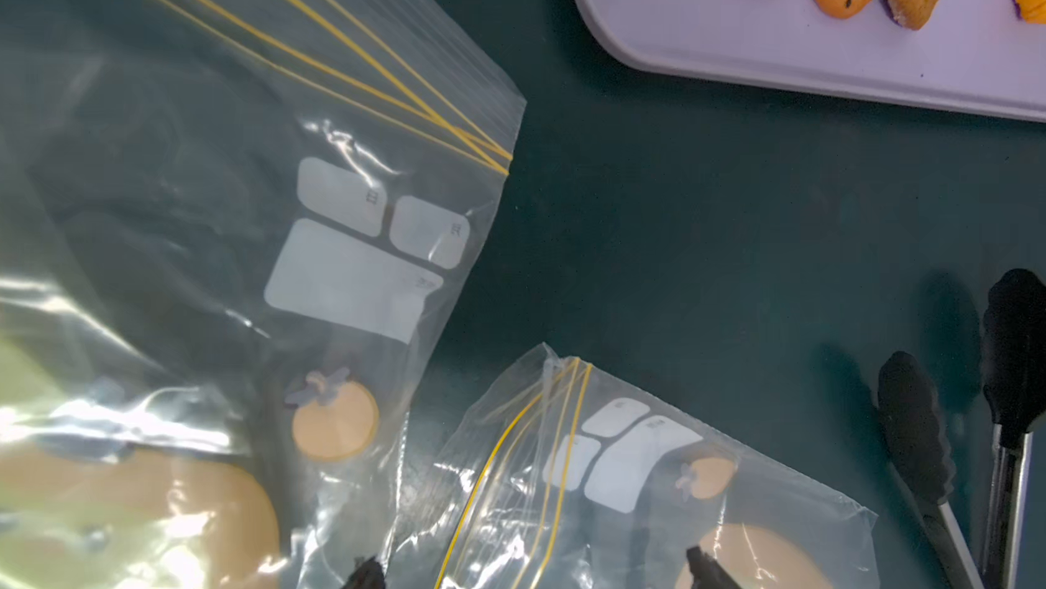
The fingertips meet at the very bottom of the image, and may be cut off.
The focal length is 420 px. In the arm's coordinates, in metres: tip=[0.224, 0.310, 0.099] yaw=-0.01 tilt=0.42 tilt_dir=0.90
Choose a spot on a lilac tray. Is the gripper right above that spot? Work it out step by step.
Lilac tray: pixel (983, 63)
Going straight down, the gripper lands at: (485, 450)
Gap right in the picture: about 0.263 m
Gap up in the picture: about 0.173 m
Picture right, in the arm's axes = (cos(yaw), sin(yaw)) = (cos(-0.01), sin(-0.01)) = (1.000, -0.010)
Picture up, in the arm's axes = (-sin(yaw), cos(yaw)) = (0.010, 1.000)
Move = gap right * picture right + gap up * picture up = 0.263 * (1.000, -0.010) + 0.173 * (0.010, 1.000) = (0.265, 0.170) m
Goal = tip + move = (0.224, 0.310) + (0.265, 0.170) = (0.489, 0.480) m
Length of the move = sqrt(0.265^2 + 0.170^2) = 0.315 m
Lined up (within 0.02 m)? 0.315 >= 0.02, so no
